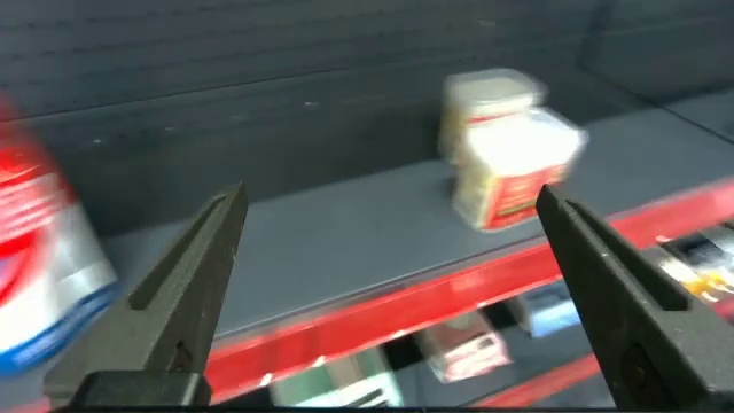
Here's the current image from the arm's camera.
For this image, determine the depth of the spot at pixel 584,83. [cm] Somewhere near 58 cm.
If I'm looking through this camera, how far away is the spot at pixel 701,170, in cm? Roughly 40 cm.
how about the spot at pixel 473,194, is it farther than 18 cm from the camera yes
